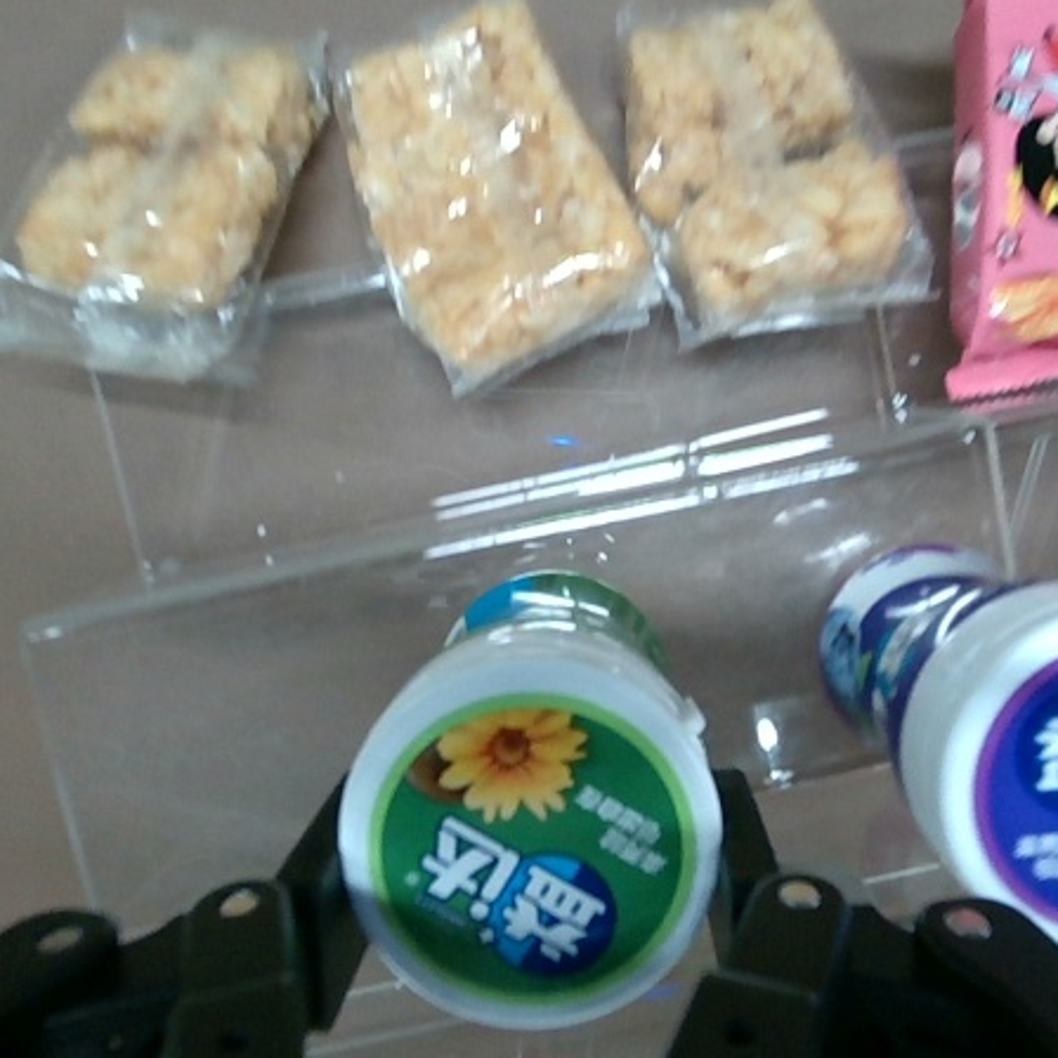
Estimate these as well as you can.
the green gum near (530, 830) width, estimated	0.054 meters
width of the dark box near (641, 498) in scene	not visible
